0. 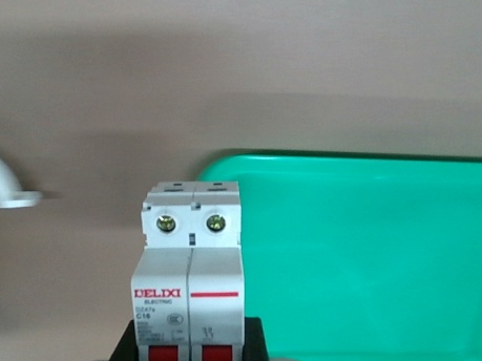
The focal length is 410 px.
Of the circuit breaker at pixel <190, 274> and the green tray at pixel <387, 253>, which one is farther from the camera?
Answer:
The green tray
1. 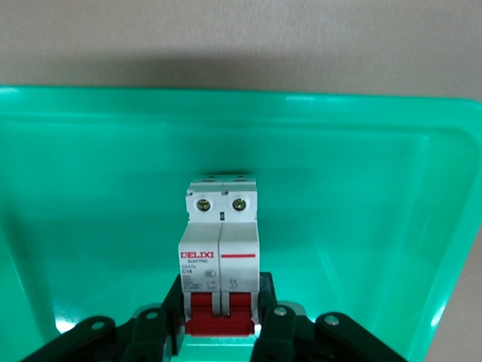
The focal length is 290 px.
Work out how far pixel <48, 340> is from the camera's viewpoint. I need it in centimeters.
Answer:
Roughly 24.6 cm
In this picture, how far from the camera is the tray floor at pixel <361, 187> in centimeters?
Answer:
Roughly 19.3 cm
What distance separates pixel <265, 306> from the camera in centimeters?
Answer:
Roughly 12.4 cm
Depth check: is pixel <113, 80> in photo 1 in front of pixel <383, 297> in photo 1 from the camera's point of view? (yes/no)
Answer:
Yes
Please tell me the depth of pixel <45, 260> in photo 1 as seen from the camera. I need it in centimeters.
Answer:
Roughly 21.4 cm
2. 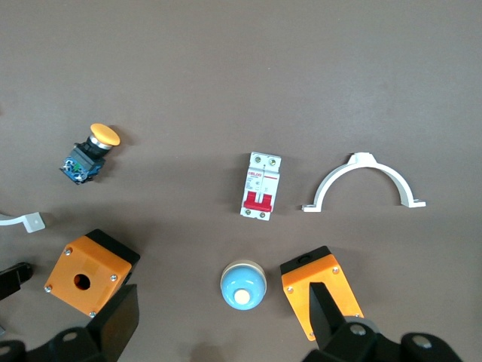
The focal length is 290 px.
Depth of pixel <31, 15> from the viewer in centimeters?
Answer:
Roughly 37.8 cm
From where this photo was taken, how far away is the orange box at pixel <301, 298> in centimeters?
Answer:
Roughly 34.4 cm
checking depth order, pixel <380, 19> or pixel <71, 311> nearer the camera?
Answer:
Pixel <380, 19>
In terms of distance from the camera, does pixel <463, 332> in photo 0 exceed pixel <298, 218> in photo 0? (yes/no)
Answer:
Yes
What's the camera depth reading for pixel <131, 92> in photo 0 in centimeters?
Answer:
Roughly 30.6 cm
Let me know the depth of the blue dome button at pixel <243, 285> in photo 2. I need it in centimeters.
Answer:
Roughly 37.1 cm
